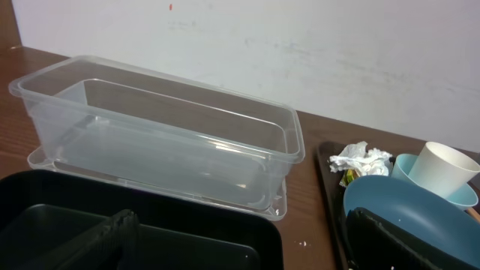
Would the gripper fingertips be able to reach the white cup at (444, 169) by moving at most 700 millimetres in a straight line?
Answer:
yes
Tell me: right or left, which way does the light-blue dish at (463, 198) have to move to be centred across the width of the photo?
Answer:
left
